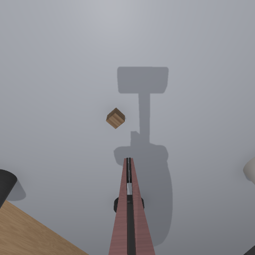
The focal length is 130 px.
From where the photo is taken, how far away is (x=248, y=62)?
172 mm

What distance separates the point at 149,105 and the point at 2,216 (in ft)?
2.163

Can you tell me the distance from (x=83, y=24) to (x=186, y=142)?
0.251m

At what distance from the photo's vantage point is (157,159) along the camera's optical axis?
28.0 cm

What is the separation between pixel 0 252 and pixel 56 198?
33.7 cm

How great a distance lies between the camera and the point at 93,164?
287 mm

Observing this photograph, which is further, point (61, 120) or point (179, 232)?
point (179, 232)

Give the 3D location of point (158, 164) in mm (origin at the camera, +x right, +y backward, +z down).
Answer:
(73, -290, 85)

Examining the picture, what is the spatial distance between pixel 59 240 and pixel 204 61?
1.002 metres

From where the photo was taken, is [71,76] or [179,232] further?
[179,232]

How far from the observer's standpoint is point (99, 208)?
39.9cm

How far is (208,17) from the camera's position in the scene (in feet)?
0.478

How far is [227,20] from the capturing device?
5.79 inches

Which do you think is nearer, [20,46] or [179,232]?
[20,46]

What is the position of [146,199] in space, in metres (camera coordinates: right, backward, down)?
(0.058, -0.377, 0.216)

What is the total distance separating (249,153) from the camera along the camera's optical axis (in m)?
0.274

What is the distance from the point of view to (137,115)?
8.55 inches
